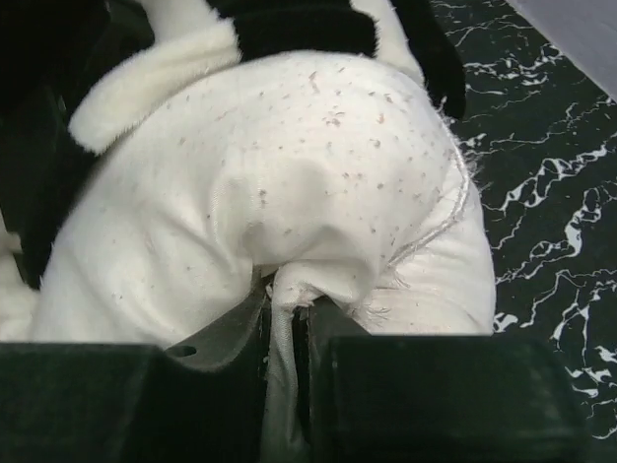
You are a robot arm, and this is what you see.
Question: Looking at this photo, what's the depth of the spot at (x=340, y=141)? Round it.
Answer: 12 centimeters

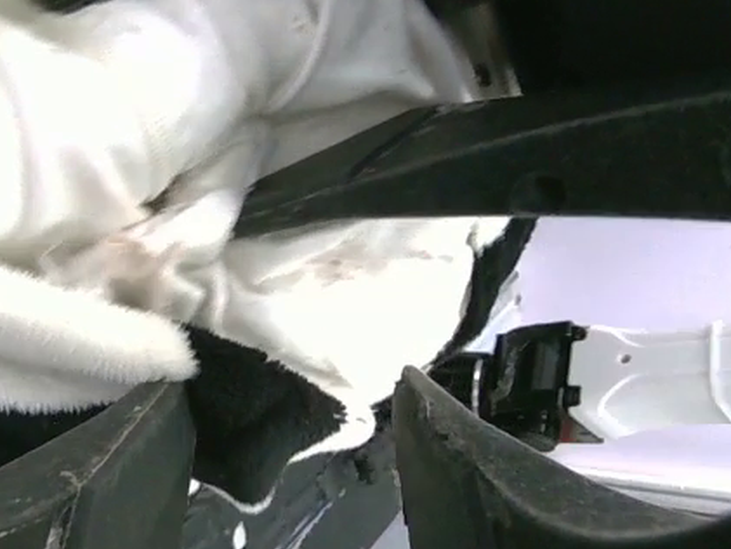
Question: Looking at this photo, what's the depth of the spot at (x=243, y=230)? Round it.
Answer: 15 centimeters

